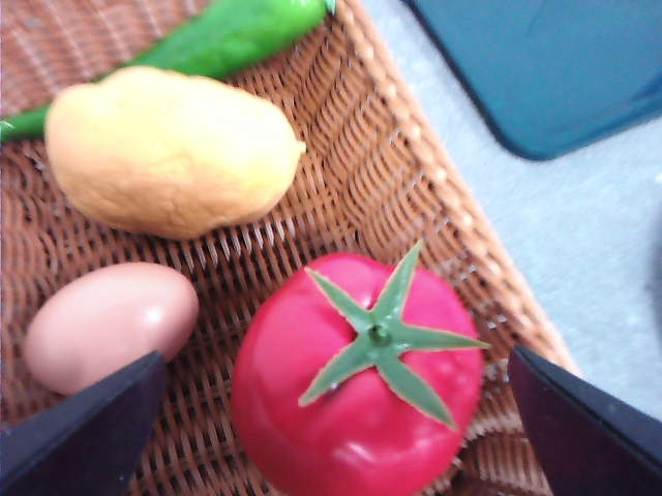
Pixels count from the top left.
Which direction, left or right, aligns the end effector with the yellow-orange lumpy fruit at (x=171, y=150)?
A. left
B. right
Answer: A.
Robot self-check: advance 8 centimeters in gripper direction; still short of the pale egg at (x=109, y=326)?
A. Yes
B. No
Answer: B.
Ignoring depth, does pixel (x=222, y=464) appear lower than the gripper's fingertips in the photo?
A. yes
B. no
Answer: A.
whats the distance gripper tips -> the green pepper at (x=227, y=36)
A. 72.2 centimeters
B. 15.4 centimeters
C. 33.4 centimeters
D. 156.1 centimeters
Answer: B.
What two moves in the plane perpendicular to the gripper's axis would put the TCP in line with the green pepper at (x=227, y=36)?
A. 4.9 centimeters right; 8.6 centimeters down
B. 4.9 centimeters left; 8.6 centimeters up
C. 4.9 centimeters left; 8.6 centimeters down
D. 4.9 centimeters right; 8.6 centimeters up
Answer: B.
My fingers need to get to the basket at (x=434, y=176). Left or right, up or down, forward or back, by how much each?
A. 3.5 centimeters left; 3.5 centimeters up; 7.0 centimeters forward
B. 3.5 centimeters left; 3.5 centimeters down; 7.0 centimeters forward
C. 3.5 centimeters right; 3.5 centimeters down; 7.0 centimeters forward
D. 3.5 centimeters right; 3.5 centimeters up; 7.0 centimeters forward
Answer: D.
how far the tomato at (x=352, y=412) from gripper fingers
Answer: 1.5 centimeters
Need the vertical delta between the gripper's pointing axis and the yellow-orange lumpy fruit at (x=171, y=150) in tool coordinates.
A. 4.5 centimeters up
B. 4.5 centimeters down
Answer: A.
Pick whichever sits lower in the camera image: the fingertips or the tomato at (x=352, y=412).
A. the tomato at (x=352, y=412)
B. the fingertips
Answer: A.
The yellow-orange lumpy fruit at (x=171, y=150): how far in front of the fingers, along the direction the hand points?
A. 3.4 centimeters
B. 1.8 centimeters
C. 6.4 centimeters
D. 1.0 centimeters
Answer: C.
